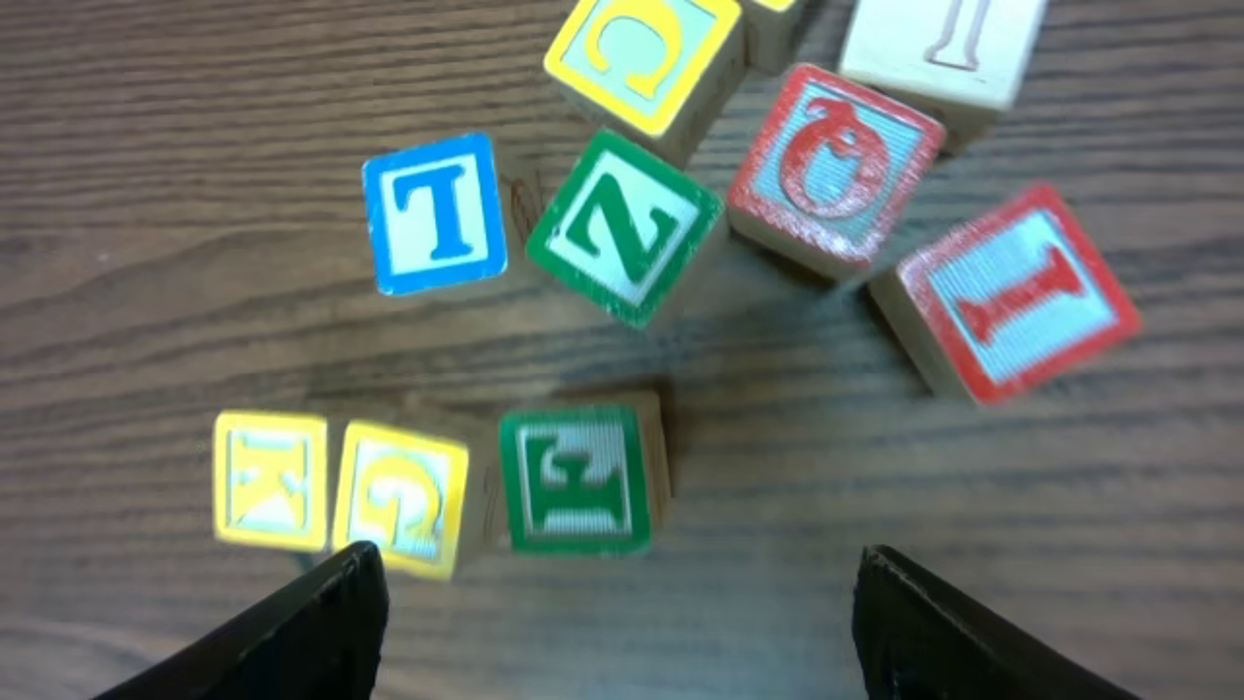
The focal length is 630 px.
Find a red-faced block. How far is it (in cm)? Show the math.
Location: (844, 148)
Edges: (759, 136), (900, 209)
Span in the image = √((900 − 759)² + (209 − 136)²) = 159 px
Physical span ≈ 2.9 cm
Distance = focal length × physical span / span in the image = 630 × 2.9 / 159 = 11.5 cm
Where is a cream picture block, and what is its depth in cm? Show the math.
Location: (939, 51)
Edges: (842, 75), (1023, 75)
Span in the image = 1023 − 842 = 181 px
Physical span ≈ 3.0 cm
Distance = focal length × physical span / span in the image = 630 × 3.0 / 181 = 10.4 cm
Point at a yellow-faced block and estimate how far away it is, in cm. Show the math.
Location: (269, 450)
Edges: (271, 413), (271, 545)
Span in the image = 545 − 413 = 132 px
Physical span ≈ 3.0 cm
Distance = focal length × physical span / span in the image = 630 × 3.0 / 132 = 14.3 cm
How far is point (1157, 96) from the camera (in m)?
0.129
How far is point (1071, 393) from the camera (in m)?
0.134
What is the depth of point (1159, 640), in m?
0.132
